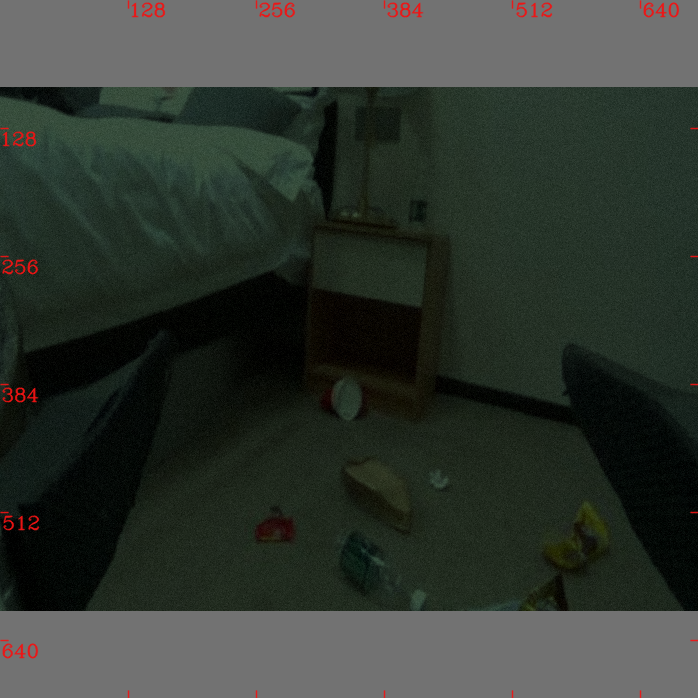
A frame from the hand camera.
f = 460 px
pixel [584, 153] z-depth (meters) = 1.32
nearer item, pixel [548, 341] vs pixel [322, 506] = pixel [322, 506]
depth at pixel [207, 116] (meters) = 1.34
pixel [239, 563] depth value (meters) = 0.74
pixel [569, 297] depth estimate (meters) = 1.39
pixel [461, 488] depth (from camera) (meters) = 1.04
